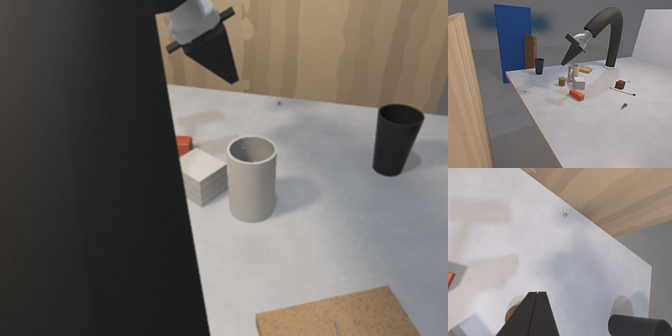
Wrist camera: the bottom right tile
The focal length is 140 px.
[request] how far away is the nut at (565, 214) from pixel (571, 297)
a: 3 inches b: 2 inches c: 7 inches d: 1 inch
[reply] c
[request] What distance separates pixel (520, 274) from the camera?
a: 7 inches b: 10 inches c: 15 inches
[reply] b
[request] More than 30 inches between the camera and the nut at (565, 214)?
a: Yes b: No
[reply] b
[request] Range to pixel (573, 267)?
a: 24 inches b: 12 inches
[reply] b
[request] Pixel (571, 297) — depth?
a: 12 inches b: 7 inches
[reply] a
